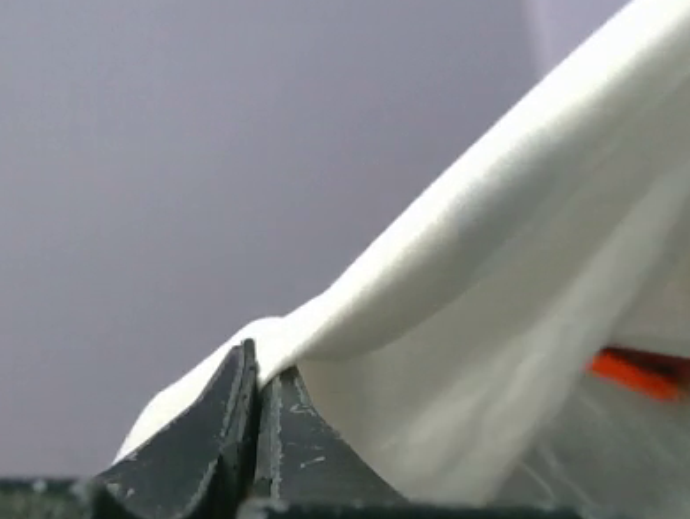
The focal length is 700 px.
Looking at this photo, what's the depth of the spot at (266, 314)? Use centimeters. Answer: Roughly 79 cm
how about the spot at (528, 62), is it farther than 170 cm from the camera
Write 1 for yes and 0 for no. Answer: 0
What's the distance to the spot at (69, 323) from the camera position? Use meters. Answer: Roughly 0.66 m
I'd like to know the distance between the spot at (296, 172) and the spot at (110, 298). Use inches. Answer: Roughly 10 in
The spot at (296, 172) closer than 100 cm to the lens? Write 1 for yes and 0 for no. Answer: 1
